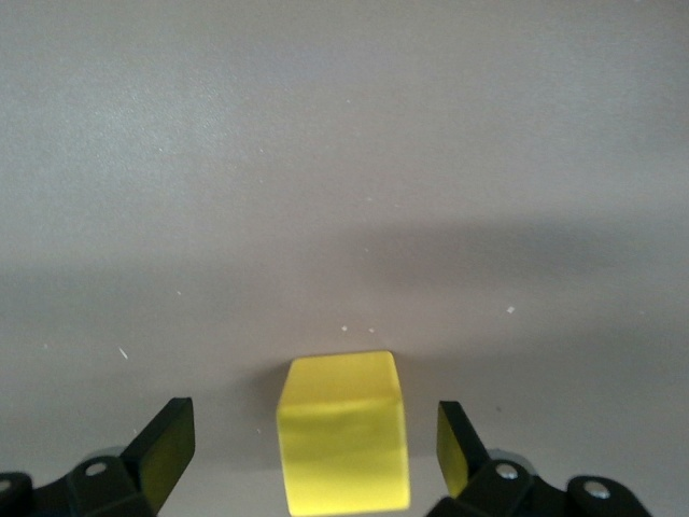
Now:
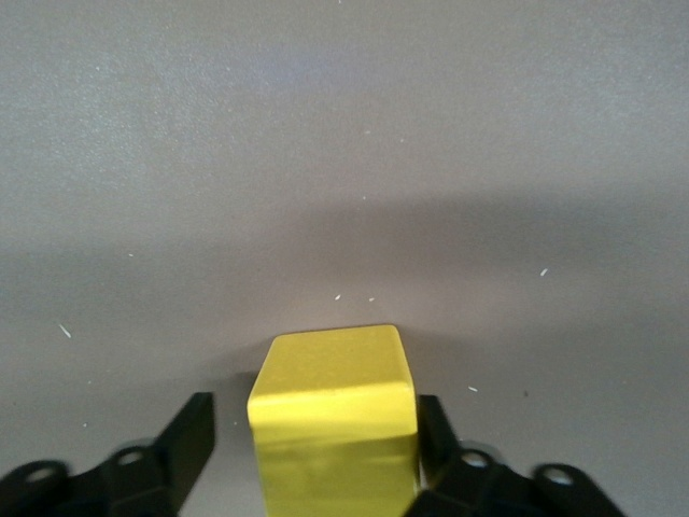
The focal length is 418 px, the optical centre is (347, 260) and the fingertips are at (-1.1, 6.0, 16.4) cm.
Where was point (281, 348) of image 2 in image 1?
[299, 369]
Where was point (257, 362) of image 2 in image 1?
[279, 380]
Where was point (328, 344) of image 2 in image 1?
[337, 366]
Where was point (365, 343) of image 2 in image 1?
[366, 365]
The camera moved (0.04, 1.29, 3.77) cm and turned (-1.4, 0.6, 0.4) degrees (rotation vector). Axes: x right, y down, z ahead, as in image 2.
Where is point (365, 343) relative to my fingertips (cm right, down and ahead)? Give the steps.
In image 1: (366, 365)
Lens distortion: small, but the point shifts too little to triangulate reliably
Depth ≈ 15.2 cm
Right of the camera = (x − centre x) × depth / focal length = (365 − 347) × 15.2 / 418 = 0.7 cm
Down from the camera = (y − centre y) × depth / focal length = (343 − 260) × 15.2 / 418 = 3.0 cm
Offset = (right, down, depth) − fingertips = (0.7, 3.0, 15.2) − (-1.1, 6.0, 16.4) = (1.8, -3.0, -1.2) cm
Would closing now pinch that exact spot? no
